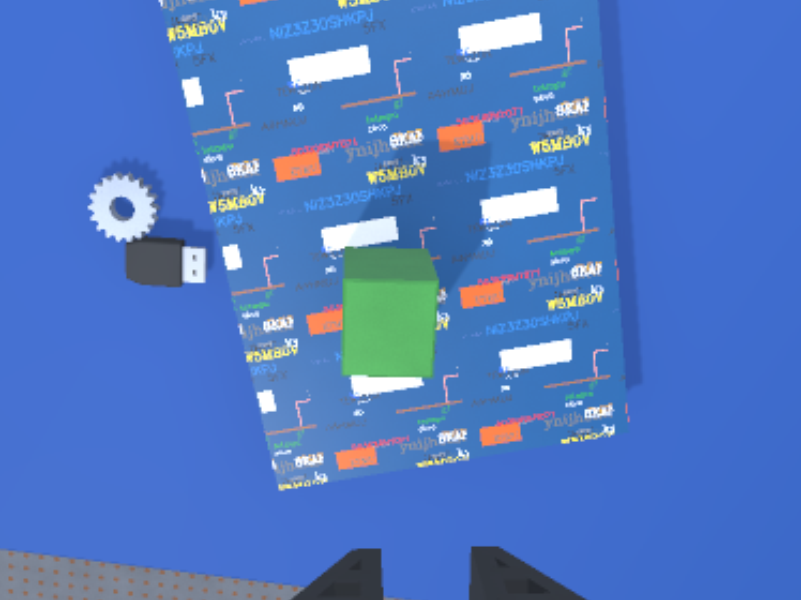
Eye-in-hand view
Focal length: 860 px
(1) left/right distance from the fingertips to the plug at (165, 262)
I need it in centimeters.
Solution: Looks like 8.7 cm to the left.
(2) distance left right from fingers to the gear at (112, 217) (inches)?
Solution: Estimate: 4.2 in to the left.
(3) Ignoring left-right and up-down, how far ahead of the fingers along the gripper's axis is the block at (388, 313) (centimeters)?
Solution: 15.2 cm in the pointing direction.
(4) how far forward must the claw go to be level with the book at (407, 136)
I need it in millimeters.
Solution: Roughly 201 mm.
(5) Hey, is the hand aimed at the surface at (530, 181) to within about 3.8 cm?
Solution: no
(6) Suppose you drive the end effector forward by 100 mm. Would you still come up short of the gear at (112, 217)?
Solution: yes
